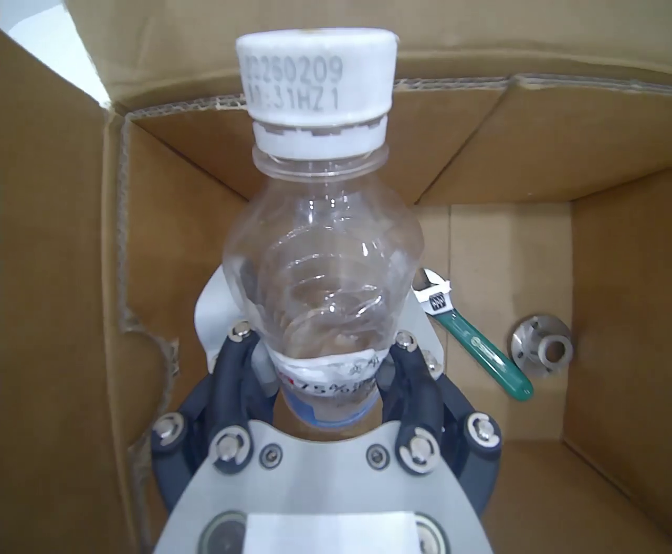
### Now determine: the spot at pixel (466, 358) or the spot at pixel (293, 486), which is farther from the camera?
the spot at pixel (466, 358)

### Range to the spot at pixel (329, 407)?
about 10.2 cm

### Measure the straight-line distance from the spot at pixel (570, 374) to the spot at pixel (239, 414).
about 29.6 cm

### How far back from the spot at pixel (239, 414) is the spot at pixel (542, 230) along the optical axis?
about 15.4 cm

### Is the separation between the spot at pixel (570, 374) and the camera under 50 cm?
yes

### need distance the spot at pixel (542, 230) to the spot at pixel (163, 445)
about 30.6 cm

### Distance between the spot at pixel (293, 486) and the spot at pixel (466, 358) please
about 22.4 cm

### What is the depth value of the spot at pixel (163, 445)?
about 6.7 cm

